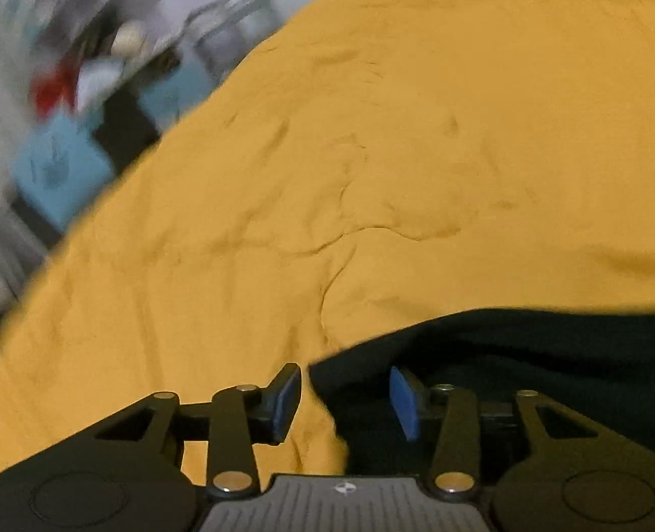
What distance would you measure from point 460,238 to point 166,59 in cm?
172.7

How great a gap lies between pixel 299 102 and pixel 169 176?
20.9cm

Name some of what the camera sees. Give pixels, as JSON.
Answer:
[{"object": "black pants", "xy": [570, 374]}]

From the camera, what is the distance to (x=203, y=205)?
16.08 inches

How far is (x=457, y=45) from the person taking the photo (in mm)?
482

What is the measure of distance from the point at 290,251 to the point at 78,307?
0.940ft

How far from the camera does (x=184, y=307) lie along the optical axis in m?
0.309

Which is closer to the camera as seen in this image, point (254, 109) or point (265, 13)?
point (254, 109)

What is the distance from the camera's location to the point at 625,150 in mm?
231

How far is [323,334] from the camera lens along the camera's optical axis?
244 millimetres

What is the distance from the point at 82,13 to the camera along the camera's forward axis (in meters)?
1.489

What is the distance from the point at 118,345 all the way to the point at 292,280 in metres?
0.186

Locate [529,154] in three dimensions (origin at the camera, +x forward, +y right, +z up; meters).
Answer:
(0.272, 0.167, 0.094)

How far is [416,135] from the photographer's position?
1.153 feet

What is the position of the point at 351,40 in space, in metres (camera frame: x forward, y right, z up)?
(0.610, 0.040, 0.418)

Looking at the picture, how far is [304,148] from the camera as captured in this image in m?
0.411

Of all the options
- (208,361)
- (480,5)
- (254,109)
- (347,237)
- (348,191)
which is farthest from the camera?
(480,5)

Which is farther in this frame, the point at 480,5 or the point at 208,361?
the point at 480,5
